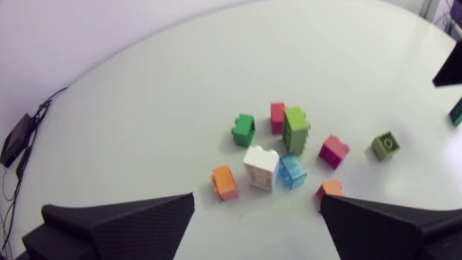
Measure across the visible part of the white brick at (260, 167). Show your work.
Real size ≈ 3.4 cm
Edges: (243, 162), (276, 172)
Apparent size = √((276 − 243)² + (172 − 162)²) = 34 px
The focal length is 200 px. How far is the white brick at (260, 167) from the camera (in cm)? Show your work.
Distance = focal length × real size / apparent size = 200 × 3.4 / 34 = 20.0 cm
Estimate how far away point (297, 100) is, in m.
0.313
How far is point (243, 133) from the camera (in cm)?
25.3
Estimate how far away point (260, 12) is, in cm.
48.6
